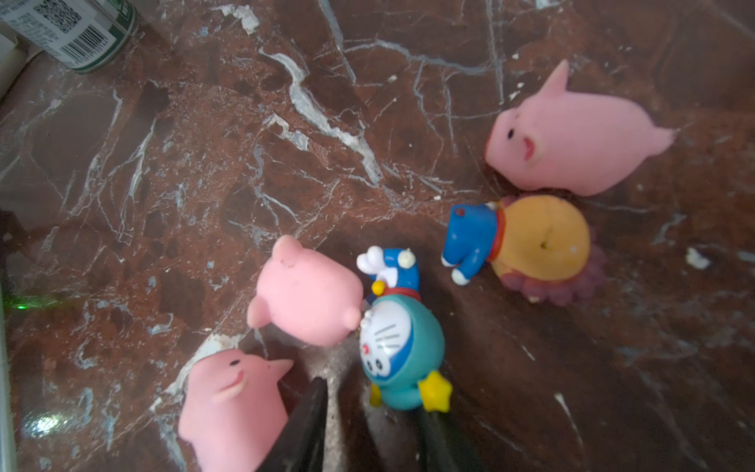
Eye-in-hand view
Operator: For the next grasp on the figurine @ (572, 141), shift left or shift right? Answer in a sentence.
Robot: Measured against the claw, the figurine @ (572, 141) lies right.
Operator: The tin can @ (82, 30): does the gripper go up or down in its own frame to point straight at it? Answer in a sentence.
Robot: In the tool frame, the vertical direction toward the tin can @ (82, 30) is up.
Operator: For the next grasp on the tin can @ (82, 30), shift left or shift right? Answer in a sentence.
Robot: Measured against the claw, the tin can @ (82, 30) lies left.
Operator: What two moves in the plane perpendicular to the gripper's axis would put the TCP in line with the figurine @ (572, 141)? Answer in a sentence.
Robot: To center the figurine @ (572, 141) on the tool axis, the gripper moves 6.7 cm to the right and 7.5 cm up.
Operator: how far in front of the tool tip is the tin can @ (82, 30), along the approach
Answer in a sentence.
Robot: Ignoring sideways offset, the tin can @ (82, 30) is ahead of the fingertips along the tool axis by 18.7 cm.
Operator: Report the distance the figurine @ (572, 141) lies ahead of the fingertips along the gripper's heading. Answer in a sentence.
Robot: Measured along the approach axis, the fingertips are short of the figurine @ (572, 141) by 2.7 cm.
